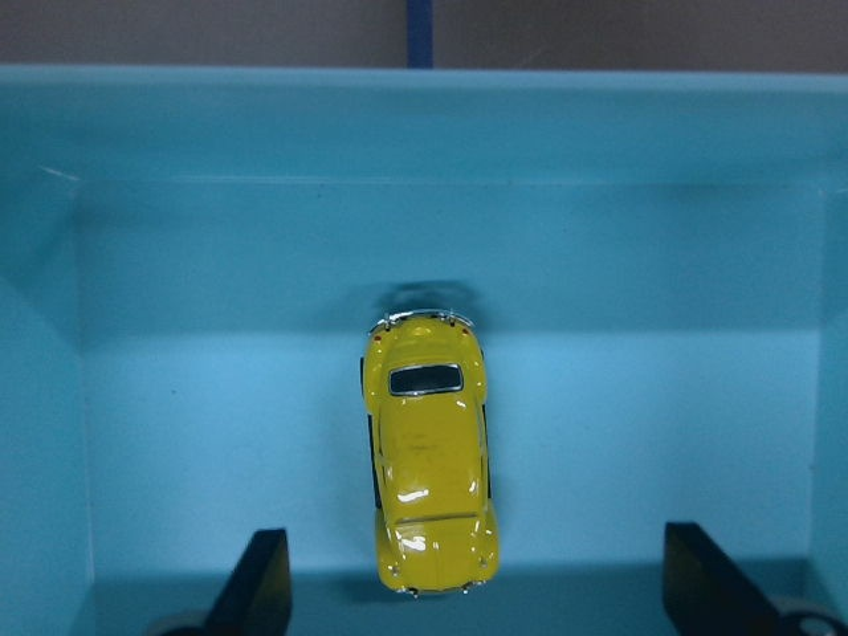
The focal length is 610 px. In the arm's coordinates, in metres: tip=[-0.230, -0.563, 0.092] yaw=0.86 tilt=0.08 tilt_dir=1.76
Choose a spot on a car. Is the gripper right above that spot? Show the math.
Car: pixel (425, 489)
Spot straight below the gripper: (455, 483)
Gap right in the image ≈ -0.010 m
Gap up in the image ≈ -0.001 m
Image right, in the arm's axes = (cos(yaw), sin(yaw)) = (cos(0.86), sin(0.86)) = (0.652, 0.758)
Image up, in the arm's axes = (-sin(yaw), cos(yaw)) = (-0.758, 0.652)
Move = gap right × image right + gap up × image up = -0.010 × (0.652, 0.758) + (-0.001) × (-0.758, 0.652) = (-0.006, -0.008) m
New position = tip + move = (-0.230, -0.563) + (-0.006, -0.008) = (-0.236, -0.571) m
Distance to move = √((-0.006)² + (-0.008)²) = 0.010 m
Lined up (within 0.02 m)? 0.010 < 0.02, so yes
